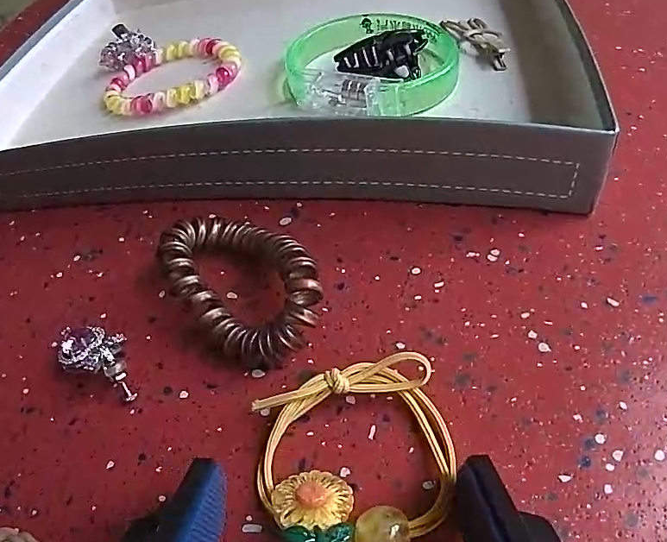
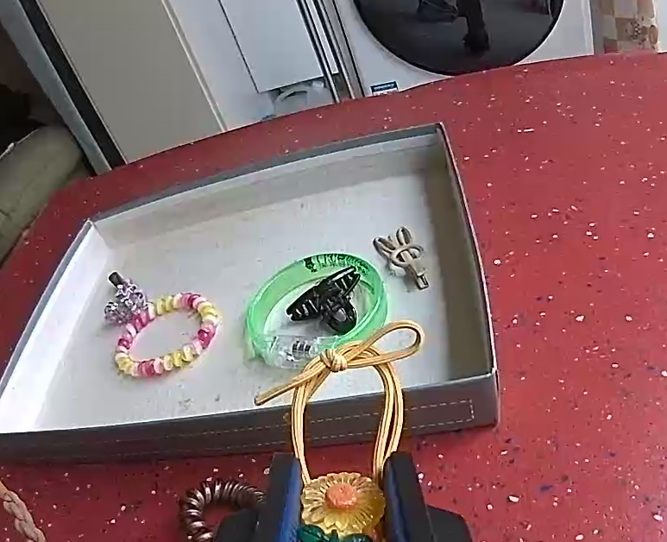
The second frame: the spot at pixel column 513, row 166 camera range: 14 inches
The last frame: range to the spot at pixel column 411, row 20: 45 inches
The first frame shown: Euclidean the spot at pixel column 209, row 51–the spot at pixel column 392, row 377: 8 inches
